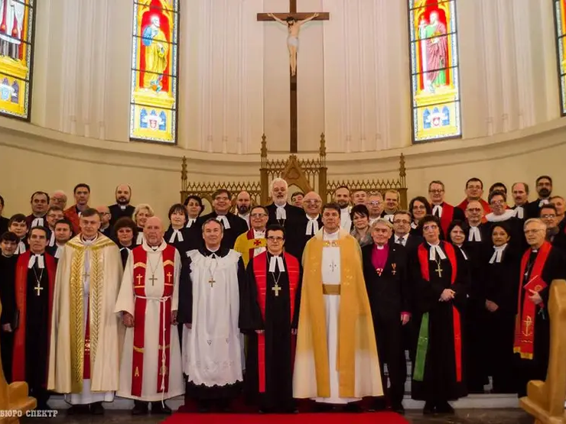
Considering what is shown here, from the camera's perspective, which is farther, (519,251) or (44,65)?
(44,65)

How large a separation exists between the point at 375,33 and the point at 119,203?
7330 millimetres

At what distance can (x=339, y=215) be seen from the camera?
6.04 metres

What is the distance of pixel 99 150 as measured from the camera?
40.0ft

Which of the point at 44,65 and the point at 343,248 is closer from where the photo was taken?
the point at 343,248

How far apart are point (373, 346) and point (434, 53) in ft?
29.6

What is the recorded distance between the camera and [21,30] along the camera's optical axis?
460 inches

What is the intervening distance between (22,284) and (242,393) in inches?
92.2

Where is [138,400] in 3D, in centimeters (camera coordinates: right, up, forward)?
(-133, -174, 580)

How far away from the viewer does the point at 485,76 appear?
12.3m

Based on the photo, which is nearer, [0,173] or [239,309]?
[239,309]

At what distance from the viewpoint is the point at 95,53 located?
12369 mm

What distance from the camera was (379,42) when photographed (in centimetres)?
1333

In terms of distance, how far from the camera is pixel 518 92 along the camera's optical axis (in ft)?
38.6

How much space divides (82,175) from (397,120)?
642 cm

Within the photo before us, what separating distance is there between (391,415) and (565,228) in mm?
3336

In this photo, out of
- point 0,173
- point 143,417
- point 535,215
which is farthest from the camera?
point 0,173

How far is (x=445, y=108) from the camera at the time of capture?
1297 centimetres

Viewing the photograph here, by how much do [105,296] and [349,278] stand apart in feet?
7.54

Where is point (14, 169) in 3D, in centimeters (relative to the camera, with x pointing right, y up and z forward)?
(-462, 72, 1088)

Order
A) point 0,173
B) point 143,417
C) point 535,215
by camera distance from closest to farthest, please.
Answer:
point 143,417
point 535,215
point 0,173

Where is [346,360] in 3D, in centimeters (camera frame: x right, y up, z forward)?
(57, -133, 561)

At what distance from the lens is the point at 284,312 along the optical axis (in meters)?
5.77
